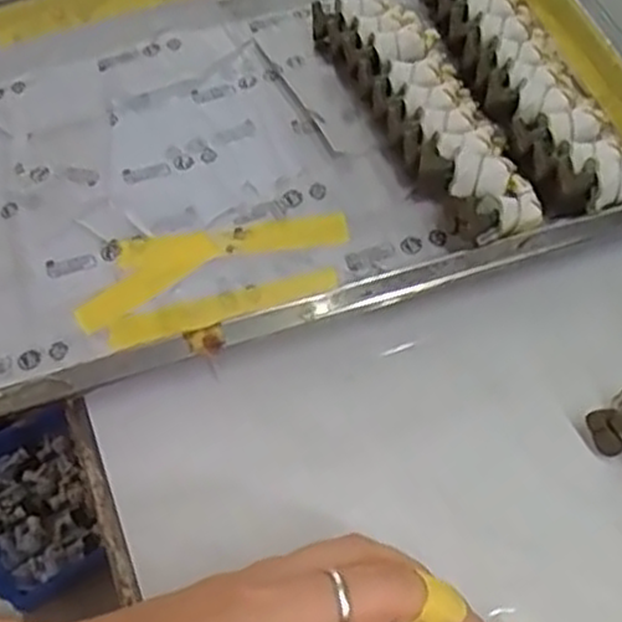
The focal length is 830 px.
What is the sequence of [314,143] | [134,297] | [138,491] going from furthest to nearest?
[314,143]
[134,297]
[138,491]

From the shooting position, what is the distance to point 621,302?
0.325 m

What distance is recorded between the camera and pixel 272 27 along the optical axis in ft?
1.467

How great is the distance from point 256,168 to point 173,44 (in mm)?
105

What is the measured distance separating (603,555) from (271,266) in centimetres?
17.5

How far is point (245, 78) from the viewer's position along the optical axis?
1.396ft

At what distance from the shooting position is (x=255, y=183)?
38.7cm

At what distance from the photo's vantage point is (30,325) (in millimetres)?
355

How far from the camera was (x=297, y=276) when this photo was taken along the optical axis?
354mm

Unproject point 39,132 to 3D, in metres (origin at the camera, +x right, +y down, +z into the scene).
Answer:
(-0.134, -0.088, 0.413)

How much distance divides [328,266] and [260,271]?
0.030 m

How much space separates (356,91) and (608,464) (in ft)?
0.688

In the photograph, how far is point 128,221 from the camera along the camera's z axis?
14.97 inches

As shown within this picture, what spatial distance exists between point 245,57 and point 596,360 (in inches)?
9.40

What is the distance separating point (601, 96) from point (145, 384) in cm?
24.7

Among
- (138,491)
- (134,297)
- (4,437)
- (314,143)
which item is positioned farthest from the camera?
(4,437)

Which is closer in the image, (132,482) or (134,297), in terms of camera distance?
(132,482)

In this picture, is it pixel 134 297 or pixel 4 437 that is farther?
pixel 4 437

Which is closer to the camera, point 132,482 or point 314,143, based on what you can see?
point 132,482

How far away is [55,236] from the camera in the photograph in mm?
378

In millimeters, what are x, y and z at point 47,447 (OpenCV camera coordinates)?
(-371, 193, 1179)

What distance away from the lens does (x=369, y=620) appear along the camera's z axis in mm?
233

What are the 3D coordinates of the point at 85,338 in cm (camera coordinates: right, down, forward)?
(-9.4, 1.1, 34.8)
